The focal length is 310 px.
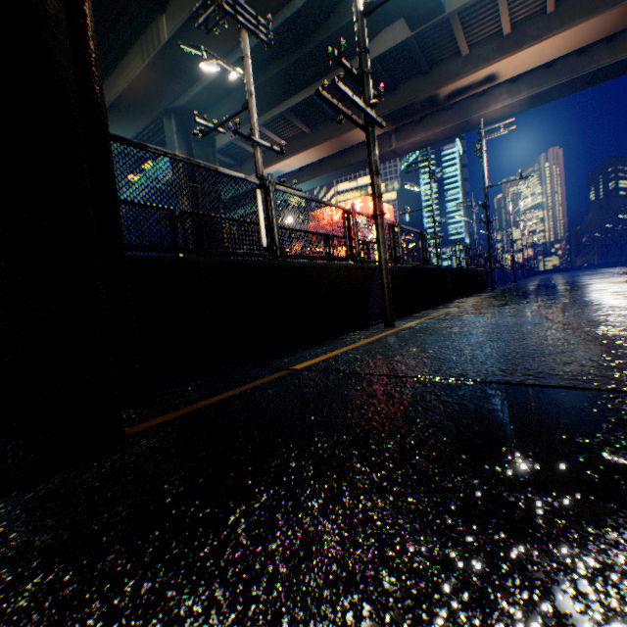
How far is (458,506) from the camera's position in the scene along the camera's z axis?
1.07 metres

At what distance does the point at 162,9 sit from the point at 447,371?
68.5 ft

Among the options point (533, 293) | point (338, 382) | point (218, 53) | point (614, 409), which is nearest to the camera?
point (614, 409)

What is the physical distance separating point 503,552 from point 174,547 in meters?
1.00

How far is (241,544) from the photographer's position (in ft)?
3.31

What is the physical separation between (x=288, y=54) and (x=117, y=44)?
370 inches

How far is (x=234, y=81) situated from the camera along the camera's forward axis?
1770cm

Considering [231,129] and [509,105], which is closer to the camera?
[231,129]

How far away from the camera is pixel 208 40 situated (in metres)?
15.3

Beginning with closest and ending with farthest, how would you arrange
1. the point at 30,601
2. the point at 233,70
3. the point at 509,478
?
the point at 30,601
the point at 509,478
the point at 233,70

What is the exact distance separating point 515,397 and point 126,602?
212 cm

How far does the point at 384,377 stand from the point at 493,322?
141 inches

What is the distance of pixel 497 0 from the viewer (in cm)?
1512

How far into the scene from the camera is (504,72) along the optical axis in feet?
60.1

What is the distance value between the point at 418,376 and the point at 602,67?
2764 cm

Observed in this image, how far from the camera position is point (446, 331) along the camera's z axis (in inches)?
194

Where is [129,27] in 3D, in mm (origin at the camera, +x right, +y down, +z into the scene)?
(-9343, -14525, 15945)

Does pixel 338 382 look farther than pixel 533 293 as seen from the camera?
No

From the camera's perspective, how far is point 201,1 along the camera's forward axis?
877cm

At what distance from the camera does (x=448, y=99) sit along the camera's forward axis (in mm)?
20344

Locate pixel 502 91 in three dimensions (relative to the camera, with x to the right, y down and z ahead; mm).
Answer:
(13169, -15494, 21891)

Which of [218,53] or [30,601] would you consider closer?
[30,601]

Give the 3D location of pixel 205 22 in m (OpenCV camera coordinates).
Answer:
(-3.03, -8.15, 8.77)
